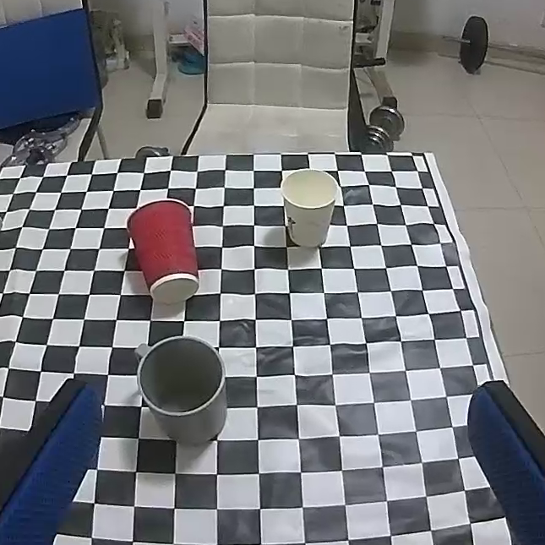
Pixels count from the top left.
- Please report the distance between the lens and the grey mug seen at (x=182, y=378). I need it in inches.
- 20.1 in
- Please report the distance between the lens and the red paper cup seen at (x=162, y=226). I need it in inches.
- 24.2 in
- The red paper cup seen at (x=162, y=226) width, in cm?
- 7.2 cm
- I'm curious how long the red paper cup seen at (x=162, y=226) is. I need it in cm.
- 12.5 cm
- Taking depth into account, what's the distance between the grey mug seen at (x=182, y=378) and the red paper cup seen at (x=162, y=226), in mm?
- 194 mm
